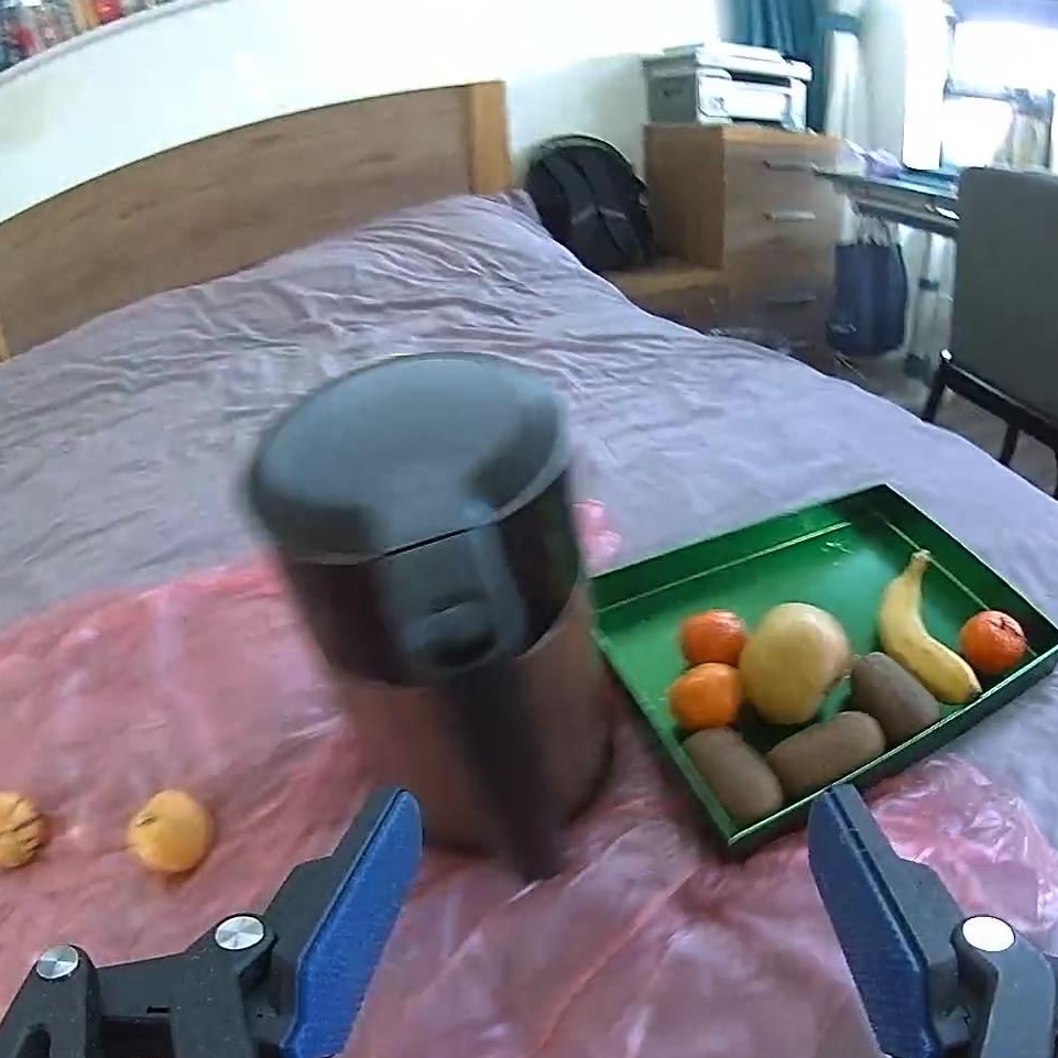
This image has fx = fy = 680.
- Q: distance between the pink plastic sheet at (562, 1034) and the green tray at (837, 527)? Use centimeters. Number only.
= 44.3
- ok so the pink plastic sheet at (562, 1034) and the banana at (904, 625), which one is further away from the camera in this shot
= banana
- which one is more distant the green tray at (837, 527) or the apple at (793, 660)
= green tray
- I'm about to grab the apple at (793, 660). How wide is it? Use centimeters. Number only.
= 6.1
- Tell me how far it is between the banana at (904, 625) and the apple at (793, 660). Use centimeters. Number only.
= 10.2
